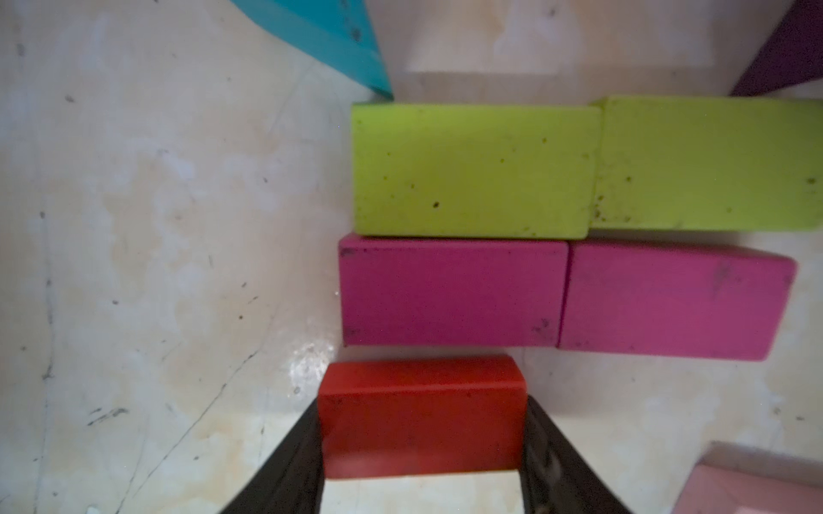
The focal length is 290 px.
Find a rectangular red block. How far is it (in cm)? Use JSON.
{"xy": [409, 416], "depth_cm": 8.5}
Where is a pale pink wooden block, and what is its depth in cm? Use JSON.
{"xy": [718, 491], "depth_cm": 9.8}
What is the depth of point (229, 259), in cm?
9.1
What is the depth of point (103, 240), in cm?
9.0
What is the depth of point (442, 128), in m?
0.069
